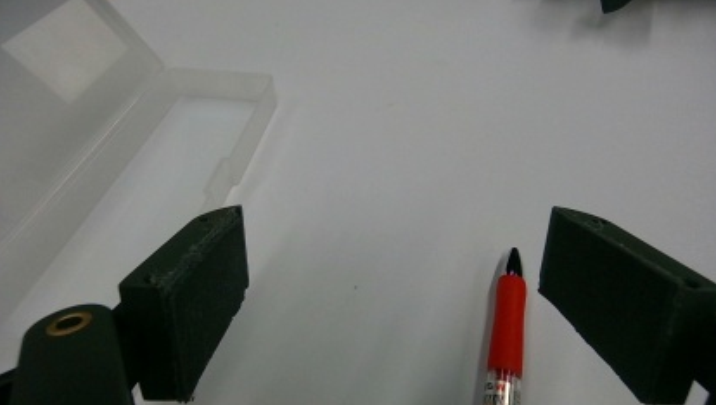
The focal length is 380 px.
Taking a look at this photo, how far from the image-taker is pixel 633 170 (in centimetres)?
20.1

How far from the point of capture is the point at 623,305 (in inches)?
2.90

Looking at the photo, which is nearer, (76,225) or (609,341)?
(609,341)

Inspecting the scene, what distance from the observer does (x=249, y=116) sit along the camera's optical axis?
9.32 inches

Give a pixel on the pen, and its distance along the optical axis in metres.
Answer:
(504, 326), 0.140 metres

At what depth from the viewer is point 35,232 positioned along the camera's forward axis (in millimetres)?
185

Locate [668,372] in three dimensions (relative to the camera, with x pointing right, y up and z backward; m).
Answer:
(0.056, -0.031, -0.066)

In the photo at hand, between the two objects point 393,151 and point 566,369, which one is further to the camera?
point 393,151

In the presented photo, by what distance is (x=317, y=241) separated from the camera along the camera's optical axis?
6.97 inches

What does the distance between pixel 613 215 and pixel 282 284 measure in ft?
0.533

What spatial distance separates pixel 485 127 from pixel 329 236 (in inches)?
4.71

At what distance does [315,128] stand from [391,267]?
104 millimetres

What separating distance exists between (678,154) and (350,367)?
21.4 cm

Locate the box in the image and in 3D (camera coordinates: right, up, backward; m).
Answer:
(125, 141), at (-0.140, 0.037, -0.225)

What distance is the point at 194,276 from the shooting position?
0.233ft

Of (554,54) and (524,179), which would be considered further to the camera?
(554,54)

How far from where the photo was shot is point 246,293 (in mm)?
161

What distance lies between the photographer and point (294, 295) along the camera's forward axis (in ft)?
0.526

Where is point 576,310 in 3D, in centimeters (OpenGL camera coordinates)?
(5.1, -2.5, -8.6)
